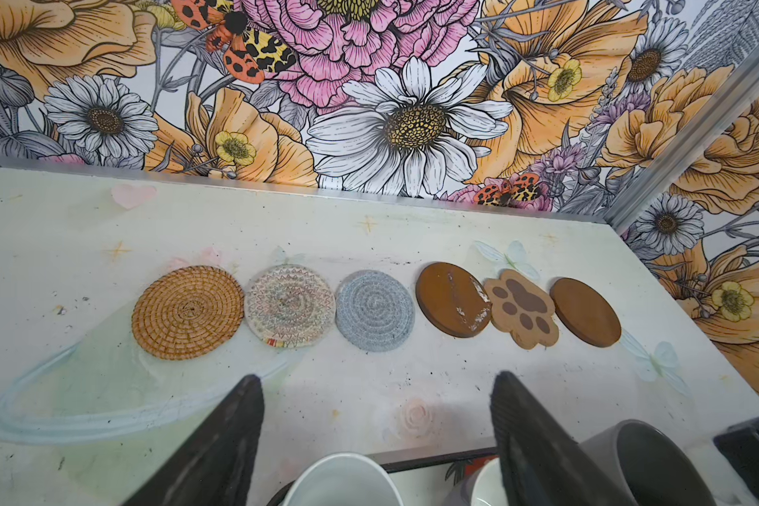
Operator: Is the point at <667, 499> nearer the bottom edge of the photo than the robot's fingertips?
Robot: yes
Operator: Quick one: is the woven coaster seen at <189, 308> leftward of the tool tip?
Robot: yes
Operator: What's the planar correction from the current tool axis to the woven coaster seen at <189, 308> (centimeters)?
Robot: left 20.6 cm and down 17.2 cm
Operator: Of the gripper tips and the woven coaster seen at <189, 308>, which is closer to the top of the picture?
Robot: the woven coaster seen at <189, 308>
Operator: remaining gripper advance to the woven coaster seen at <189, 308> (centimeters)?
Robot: 22.0 cm
